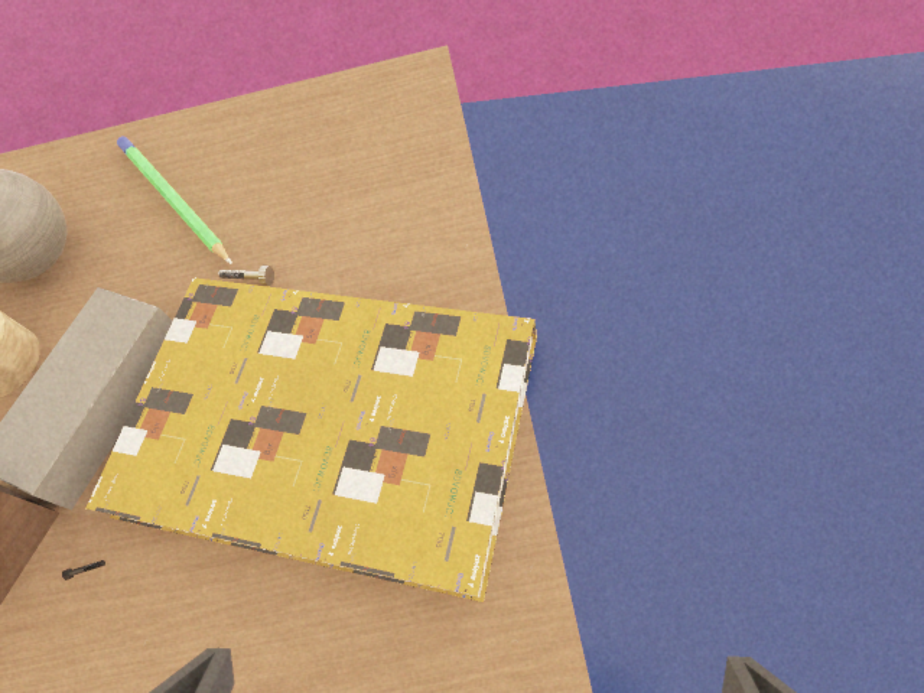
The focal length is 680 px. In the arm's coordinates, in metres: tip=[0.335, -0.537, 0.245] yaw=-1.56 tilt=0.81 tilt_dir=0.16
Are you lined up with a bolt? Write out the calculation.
Bolt: at (81, 569)
Where the gripper would land, going straight down: (543, 691)
Error right in the image ≈ -0.219 m
Error up in the image ≈ 0.048 m
Image right, in the arm's axes = (cos(yaw), sin(yaw)) = (cos(-1.56), sin(-1.56)) = (0.011, -1.000)
Image up, in the arm's axes = (-sin(yaw), cos(yaw)) = (1.000, 0.011)
Move = error right * image right + error up * image up = -0.219 * (0.011, -1.000) + 0.048 * (1.000, 0.011) = (0.046, 0.220) m
New position = tip + move = (0.335, -0.537) + (0.046, 0.220) = (0.381, -0.317) m
Length of the move = sqrt(0.046^2 + 0.220^2) = 0.225 m
Lined up (within 0.02 m)? 0.225 >= 0.02, so no
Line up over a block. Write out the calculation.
Block: at (81, 397)
Where the gripper would land, going straight down: (543, 691)
Error right in the image ≈ -0.225 m
Error up in the image ≈ 0.127 m
Image right, in the arm's axes = (cos(yaw), sin(yaw)) = (cos(-1.56), sin(-1.56)) = (0.011, -1.000)
Image up, in the arm's axes = (-sin(yaw), cos(yaw)) = (1.000, 0.011)
Move = error right * image right + error up * image up = -0.225 * (0.011, -1.000) + 0.127 * (1.000, 0.011) = (0.125, 0.226) m
New position = tip + move = (0.335, -0.537) + (0.125, 0.226) = (0.460, -0.311) m
Length of the move = sqrt(0.125^2 + 0.226^2) = 0.258 m
Already lined up (within 0.02 m)? 0.258 >= 0.02, so no
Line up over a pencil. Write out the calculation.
Pencil: at (173, 198)
Where the gripper would land, going straight down: (543, 691)
Error right in the image ≈ -0.221 m
Error up in the image ≈ 0.273 m
Image right, in the arm's axes = (cos(yaw), sin(yaw)) = (cos(-1.56), sin(-1.56)) = (0.011, -1.000)
Image up, in the arm's axes = (-sin(yaw), cos(yaw)) = (1.000, 0.011)
Move = error right * image right + error up * image up = -0.221 * (0.011, -1.000) + 0.273 * (1.000, 0.011) = (0.271, 0.224) m
New position = tip + move = (0.335, -0.537) + (0.271, 0.224) = (0.606, -0.313) m
Length of the move = sqrt(0.271^2 + 0.224^2) = 0.352 m
Already lined up (within 0.02 m)? 0.352 >= 0.02, so no
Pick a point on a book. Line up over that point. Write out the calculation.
Book: at (328, 432)
Where the gripper would land, going straight down: (543, 691)
Error right in the image ≈ -0.097 m
Error up in the image ≈ 0.108 m
Image right, in the arm's axes = (cos(yaw), sin(yaw)) = (cos(-1.56), sin(-1.56)) = (0.011, -1.000)
Image up, in the arm's axes = (-sin(yaw), cos(yaw)) = (1.000, 0.011)
Move = error right * image right + error up * image up = -0.097 * (0.011, -1.000) + 0.108 * (1.000, 0.011) = (0.107, 0.098) m
New position = tip + move = (0.335, -0.537) + (0.107, 0.098) = (0.442, -0.439) m
Length of the move = sqrt(0.107^2 + 0.098^2) = 0.145 m
Already lined up (within 0.02 m)? 0.145 >= 0.02, so no
